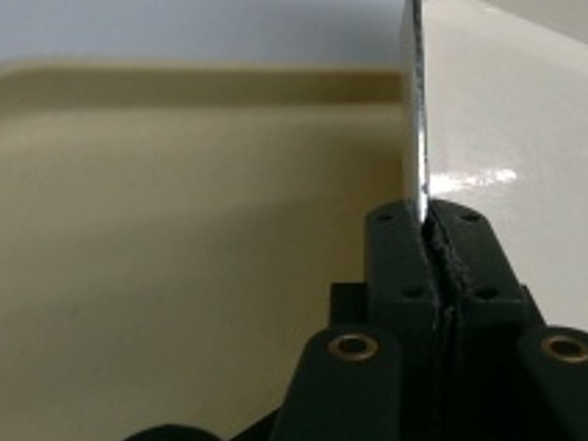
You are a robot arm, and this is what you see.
Operator: what depth is the spot at (x=472, y=345) at
(Unit: centimetres) Just the number.
Robot: 7.5
Operator: What's the z-distance of the spot at (x=18, y=178) from the camera, in centimetres? Just the number.
Robot: 14.7
Operator: What depth does the camera see the spot at (x=295, y=295) at, in centimetres? Just the number.
Robot: 16.4
Operator: Quick one: depth of the spot at (x=231, y=370), in centimetres? Just the number.
Robot: 14.9
Operator: How far away does the spot at (x=20, y=228) sit from the point where this was shot, in centimetres? Just the number.
Robot: 14.3
Operator: Give the 3D distance separating the spot at (x=18, y=178) and the spot at (x=295, y=295). (Unit: centimetres) Just the number.
Robot: 7.2
Operator: How far does the camera sit from the spot at (x=195, y=151), in centimetres? Just the number.
Robot: 16.8
